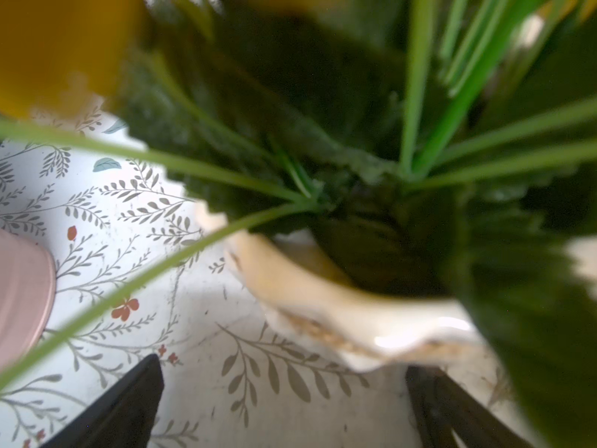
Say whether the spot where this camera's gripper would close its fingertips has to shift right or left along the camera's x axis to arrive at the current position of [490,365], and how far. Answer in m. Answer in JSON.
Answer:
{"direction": "right", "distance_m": 0.078}

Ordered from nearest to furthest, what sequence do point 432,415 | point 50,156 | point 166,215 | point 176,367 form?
point 432,415 < point 176,367 < point 166,215 < point 50,156

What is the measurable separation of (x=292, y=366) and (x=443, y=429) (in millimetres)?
54

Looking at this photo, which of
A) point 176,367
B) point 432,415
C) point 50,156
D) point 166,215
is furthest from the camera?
point 50,156

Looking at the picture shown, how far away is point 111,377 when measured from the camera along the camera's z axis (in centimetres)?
11.0

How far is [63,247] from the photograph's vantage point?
141mm

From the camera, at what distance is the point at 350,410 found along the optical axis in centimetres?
9.8

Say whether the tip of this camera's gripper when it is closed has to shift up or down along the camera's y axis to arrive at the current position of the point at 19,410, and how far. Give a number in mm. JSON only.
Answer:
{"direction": "down", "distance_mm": 30}

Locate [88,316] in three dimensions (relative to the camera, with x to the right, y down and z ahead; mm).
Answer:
(-105, 43, 119)

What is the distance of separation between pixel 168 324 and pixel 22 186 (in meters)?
0.16

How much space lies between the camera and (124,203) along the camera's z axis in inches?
5.90

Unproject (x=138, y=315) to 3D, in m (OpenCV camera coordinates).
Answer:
(-0.080, 0.043, 0.120)

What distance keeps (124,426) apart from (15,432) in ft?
0.28

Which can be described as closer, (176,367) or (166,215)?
(176,367)

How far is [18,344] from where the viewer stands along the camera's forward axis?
0.366ft

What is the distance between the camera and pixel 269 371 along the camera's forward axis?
105mm

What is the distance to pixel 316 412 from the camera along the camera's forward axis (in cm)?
9.8

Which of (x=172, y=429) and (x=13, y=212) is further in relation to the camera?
(x=13, y=212)

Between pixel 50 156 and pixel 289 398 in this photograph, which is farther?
pixel 50 156

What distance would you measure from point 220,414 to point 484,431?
0.291 ft

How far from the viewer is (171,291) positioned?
4.88 inches

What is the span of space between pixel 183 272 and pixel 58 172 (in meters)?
0.13

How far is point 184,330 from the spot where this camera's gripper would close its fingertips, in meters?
0.05

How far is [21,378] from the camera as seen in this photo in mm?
113

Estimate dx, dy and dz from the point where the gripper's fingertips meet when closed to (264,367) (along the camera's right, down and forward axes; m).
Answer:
(-0.009, 0.007, 0.011)

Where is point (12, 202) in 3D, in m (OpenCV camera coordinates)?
(-0.197, -0.014, 0.160)

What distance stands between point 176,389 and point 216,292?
0.04 metres
